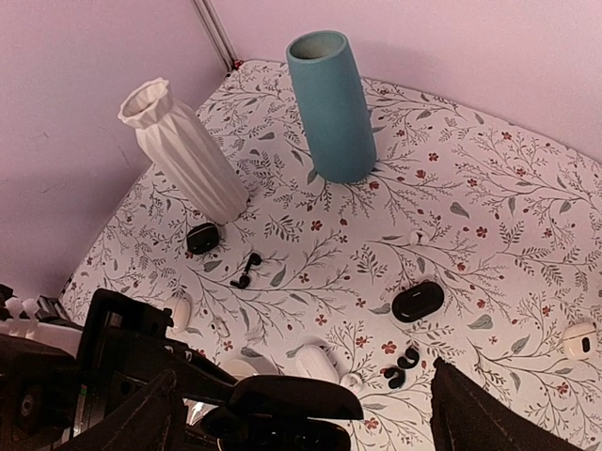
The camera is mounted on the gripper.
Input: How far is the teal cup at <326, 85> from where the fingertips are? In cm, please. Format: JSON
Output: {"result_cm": 31.1}
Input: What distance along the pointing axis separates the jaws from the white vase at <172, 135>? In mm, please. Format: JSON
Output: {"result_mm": 282}
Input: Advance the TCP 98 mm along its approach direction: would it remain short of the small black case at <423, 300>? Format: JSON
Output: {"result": true}
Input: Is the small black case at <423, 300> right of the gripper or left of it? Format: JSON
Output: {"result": "right"}
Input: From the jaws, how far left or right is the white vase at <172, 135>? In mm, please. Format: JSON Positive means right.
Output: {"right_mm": -146}
